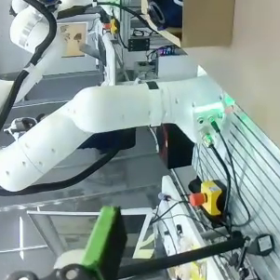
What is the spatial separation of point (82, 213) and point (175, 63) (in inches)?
73.28

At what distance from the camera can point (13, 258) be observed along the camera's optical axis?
3001 millimetres

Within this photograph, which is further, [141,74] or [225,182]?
[141,74]

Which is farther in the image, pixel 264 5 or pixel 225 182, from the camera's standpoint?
pixel 225 182

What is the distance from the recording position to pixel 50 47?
0.925 metres

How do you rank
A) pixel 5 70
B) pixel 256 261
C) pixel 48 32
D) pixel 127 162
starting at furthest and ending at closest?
pixel 5 70
pixel 127 162
pixel 48 32
pixel 256 261

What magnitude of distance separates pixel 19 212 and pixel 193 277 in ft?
9.385

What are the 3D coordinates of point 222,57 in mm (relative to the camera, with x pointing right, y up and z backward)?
(136, 140, -543)

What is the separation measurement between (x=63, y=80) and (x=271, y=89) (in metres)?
4.728

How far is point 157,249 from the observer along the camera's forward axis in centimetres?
125.7

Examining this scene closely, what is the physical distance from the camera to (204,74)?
902mm

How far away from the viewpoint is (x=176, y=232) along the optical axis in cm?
106.6

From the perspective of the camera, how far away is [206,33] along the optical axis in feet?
1.607

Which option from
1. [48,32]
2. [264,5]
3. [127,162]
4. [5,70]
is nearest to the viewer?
[264,5]

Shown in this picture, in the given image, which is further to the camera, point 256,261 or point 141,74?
point 141,74

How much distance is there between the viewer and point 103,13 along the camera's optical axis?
2465 mm

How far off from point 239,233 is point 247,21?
0.576 m

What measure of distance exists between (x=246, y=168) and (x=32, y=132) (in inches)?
21.25

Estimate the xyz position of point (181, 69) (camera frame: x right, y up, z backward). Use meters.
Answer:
(0.316, 0.558, -2.597)

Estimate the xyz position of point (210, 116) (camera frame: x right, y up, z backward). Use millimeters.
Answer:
(180, 59, -844)

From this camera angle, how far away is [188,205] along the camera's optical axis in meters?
1.005

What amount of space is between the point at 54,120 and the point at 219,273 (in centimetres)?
56.9

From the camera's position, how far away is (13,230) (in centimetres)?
323.0
